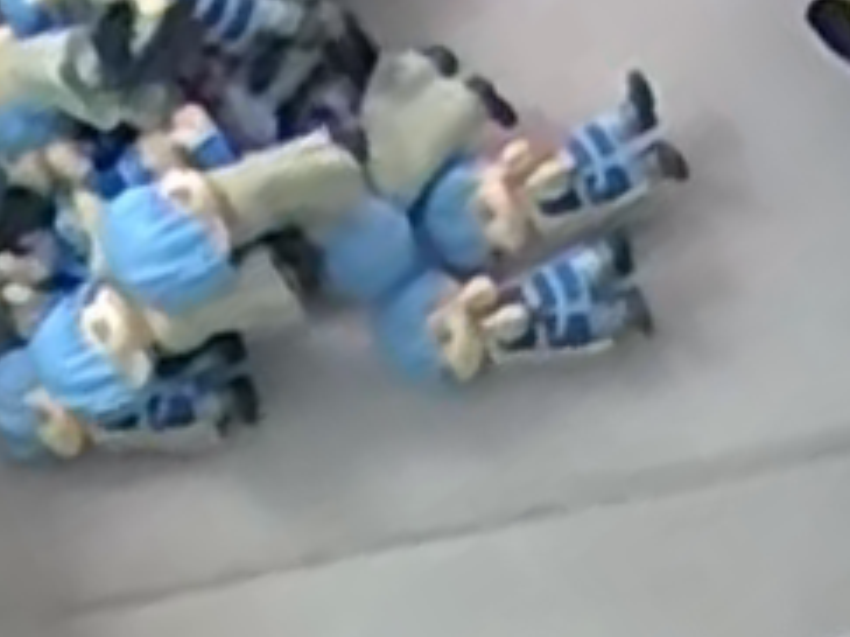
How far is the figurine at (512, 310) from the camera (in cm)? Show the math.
Edges: (378, 343), (639, 286)
Real size ≈ 6.2 cm
Size in pixels = √((639 - 378)² + (343 - 286)²) = 267 px
Focal length ≈ 2230 px
Distance from the camera = focal length × real size / size in pixels = 2230 × 6.2 / 267 = 51.8 cm
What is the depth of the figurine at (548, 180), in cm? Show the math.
Edges: (426, 253), (661, 128)
Real size ≈ 6.2 cm
Size in pixels = √((661 - 426)² + (253 - 128)²) = 266 px
Distance from the camera = focal length × real size / size in pixels = 2230 × 6.2 / 266 = 52.0 cm
